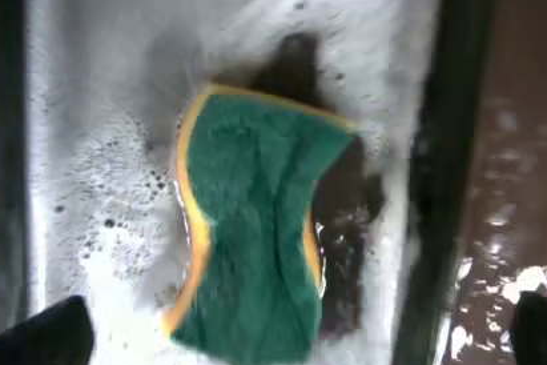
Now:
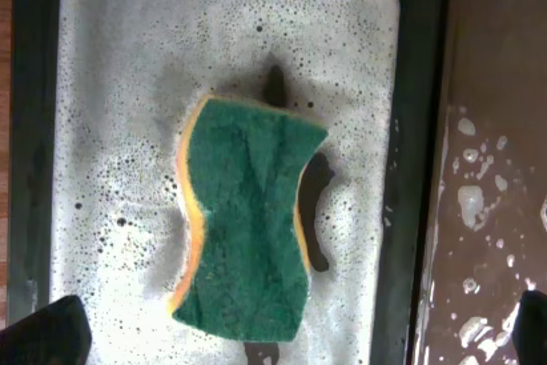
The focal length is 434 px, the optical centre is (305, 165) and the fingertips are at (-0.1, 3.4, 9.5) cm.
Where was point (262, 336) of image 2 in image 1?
[272, 359]
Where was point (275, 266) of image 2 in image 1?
[284, 282]
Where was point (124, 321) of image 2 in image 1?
[115, 336]
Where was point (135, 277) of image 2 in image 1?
[127, 287]
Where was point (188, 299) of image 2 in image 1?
[189, 318]
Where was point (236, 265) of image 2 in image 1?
[244, 283]
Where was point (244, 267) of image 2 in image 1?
[253, 285]
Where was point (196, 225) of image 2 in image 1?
[198, 234]
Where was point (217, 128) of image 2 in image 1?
[222, 128]
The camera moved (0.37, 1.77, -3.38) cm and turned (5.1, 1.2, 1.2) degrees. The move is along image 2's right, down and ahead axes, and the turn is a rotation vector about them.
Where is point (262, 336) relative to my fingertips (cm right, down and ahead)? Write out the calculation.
Same point in image 1: (272, 359)
Lens distortion: small
Without the rotation = (272, 359) rotated by (-5.1, -1.2, -1.2) degrees = (266, 409)
Parallax in y = 409 - 336 = 73 px
Pixels from centre = 409 - 165 = 244 px
Depth = (focal length * move down - pixels from centre * move ahead) / parallax = (434 * 1.77 - 244 * (-3.38)) / 73 = (768.18 - (-824.72)) / 73 = 1592.9 / 73 = 21.8 cm
Right of the camera = (x - centre x) * depth / focal length = (262 - 305) * 21.8 / 434 = -2.2 cm
Down from the camera = (y - centre y) * depth / focal length = (336 - 165) * 21.8 / 434 = 8.6 cm
Offset = (right, down, depth) - fingertips = (-2.2, 8.6, 21.8) - (-0.1, 3.4, 9.5) = (-2.1, 5.2, 12.3) cm
Between the fingers? no
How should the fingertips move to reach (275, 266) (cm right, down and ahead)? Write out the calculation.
Same point in image 1: (284, 282)
Lens distortion: small
Without the rotation = (284, 282) rotated by (-5.1, -1.2, -1.2) degrees = (277, 325)
Parallax in y = 325 - 266 = 59 px
Pixels from centre = 325 - 165 = 160 px
Depth = (focal length * move down - pixels from centre * move ahead) / parallax = (434 * 1.77 - 160 * (-3.38)) / 59 = (768.18 - (-540.8)) / 59 = 1308.98 / 59 = 22.2 cm
Right of the camera = (x - centre x) * depth / focal length = (275 - 305) * 22.2 / 434 = -1.5 cm
Down from the camera = (y - centre y) * depth / focal length = (266 - 165) * 22.2 / 434 = 5.2 cm
Offset = (right, down, depth) - fingertips = (-1.5, 5.2, 22.2) - (-0.1, 3.4, 9.5) = (-1.4, 1.8, 12.7) cm
Between the fingers? no
